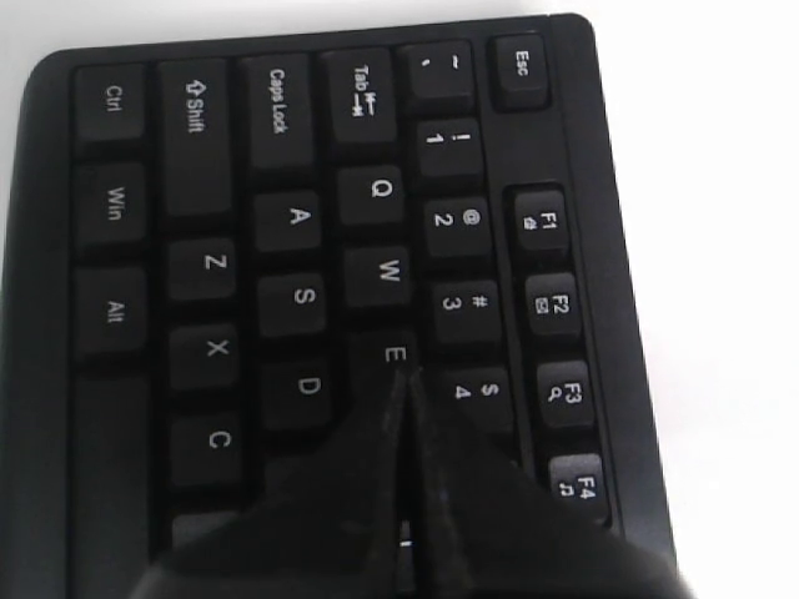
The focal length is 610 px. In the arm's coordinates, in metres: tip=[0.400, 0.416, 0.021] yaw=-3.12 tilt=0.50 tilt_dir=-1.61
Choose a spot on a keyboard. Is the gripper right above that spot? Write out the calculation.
Keyboard: at (262, 224)
Where the gripper would land: (403, 440)
Offset right in the image ≈ -0.032 m
Offset up in the image ≈ 0.046 m
Image right, in the arm's axes = (cos(yaw), sin(yaw)) = (cos(-3.12), sin(-3.12)) = (-1.000, -0.022)
Image up, in the arm's axes = (-sin(yaw), cos(yaw)) = (0.022, -1.000)
Move = offset right × image right + offset up × image up = -0.032 × (-1.000, -0.022) + 0.046 × (0.022, -1.000) = (0.033, -0.045) m
New position = tip + move = (0.400, 0.416) + (0.033, -0.045) = (0.433, 0.371) m
Distance to move = √(0.033² + (-0.045)²) = 0.056 m
Lined up (within 0.02 m)? 0.056 ≥ 0.02, so no
